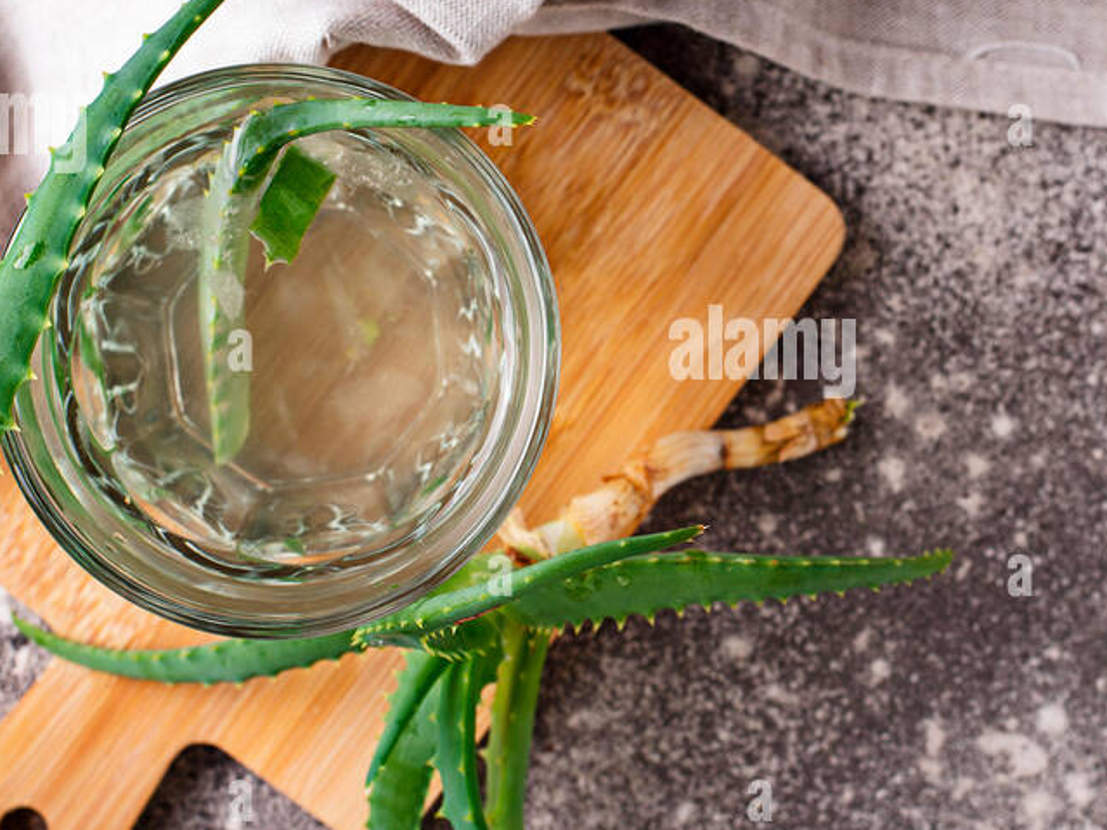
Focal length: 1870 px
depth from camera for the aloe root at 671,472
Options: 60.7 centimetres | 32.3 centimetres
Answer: 32.3 centimetres
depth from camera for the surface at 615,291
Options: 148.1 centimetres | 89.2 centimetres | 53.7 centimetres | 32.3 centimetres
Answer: 32.3 centimetres
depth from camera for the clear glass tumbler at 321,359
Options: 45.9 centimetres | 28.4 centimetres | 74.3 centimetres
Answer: 28.4 centimetres
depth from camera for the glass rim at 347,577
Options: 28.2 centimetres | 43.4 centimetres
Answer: 28.2 centimetres
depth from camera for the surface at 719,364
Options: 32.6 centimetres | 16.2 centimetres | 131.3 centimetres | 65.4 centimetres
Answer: 32.6 centimetres
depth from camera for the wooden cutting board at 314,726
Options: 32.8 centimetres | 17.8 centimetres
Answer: 32.8 centimetres
